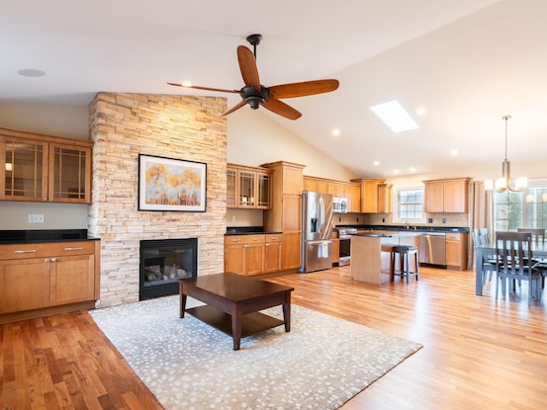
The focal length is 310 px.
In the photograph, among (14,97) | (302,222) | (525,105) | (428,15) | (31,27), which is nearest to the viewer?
(31,27)

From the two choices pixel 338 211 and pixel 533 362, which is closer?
pixel 533 362

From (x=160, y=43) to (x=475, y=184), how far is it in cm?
770

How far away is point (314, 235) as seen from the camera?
705 centimetres

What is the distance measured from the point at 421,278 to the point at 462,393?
4.63 meters

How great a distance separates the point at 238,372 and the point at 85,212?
363 centimetres

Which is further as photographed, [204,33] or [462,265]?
[462,265]

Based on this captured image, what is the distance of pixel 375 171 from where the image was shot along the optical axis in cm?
911

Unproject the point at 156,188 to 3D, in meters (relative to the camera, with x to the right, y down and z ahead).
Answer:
(-1.82, -0.25, 4.83)

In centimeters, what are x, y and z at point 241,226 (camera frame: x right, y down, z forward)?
(-70, 49, 678)

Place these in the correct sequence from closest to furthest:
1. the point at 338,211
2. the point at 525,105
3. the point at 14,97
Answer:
the point at 14,97, the point at 525,105, the point at 338,211

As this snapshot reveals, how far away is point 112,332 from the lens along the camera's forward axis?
3.33m

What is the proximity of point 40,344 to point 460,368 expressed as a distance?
12.9 feet

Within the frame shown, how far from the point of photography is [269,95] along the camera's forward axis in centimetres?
305

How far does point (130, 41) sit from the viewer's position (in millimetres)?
3014

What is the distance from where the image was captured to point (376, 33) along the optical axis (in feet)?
11.0

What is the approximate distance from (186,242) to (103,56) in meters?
2.88

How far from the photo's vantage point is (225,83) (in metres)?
4.49

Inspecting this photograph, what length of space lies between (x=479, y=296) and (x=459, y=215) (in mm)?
3708

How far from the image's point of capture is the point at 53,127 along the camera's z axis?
4.51 metres

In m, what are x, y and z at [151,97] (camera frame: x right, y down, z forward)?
(-1.88, -1.66, 4.85)

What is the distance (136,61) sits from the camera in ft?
11.5

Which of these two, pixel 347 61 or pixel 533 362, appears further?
pixel 347 61
